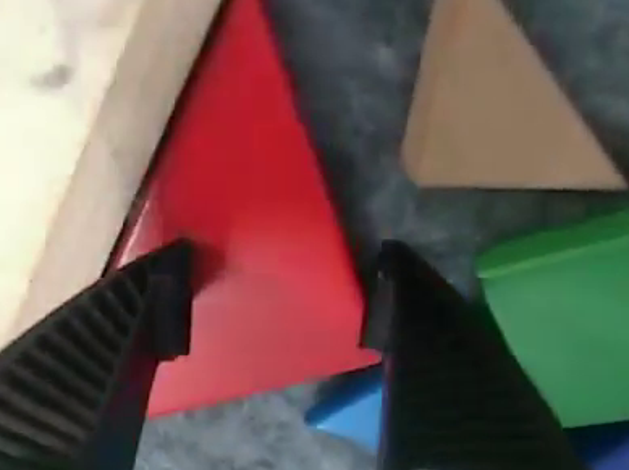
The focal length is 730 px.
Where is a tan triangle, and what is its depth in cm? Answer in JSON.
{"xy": [503, 109], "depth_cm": 10.6}
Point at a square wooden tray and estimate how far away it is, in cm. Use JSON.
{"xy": [168, 50], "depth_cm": 10.4}
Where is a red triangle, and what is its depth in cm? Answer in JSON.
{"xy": [251, 214], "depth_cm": 11.6}
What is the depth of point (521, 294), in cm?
10.8
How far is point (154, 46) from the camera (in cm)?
10.4
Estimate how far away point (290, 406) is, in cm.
13.4
